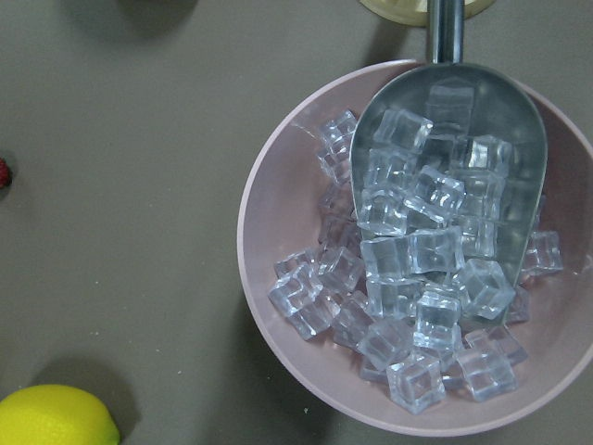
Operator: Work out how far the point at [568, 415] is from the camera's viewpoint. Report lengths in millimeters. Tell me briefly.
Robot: The estimated depth of the point at [568, 415] from the camera is 293 mm.
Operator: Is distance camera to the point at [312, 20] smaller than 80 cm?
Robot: Yes.
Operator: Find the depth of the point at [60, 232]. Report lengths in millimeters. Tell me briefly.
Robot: The distance from the camera to the point at [60, 232] is 352 mm.
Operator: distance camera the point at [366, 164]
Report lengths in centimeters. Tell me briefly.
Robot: The distance from the camera to the point at [366, 164] is 25 cm.
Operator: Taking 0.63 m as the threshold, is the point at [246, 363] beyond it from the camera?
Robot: No.
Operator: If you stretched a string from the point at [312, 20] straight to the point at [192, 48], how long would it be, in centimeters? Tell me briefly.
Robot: Straight-line distance, the point at [312, 20] to the point at [192, 48]: 10 cm.
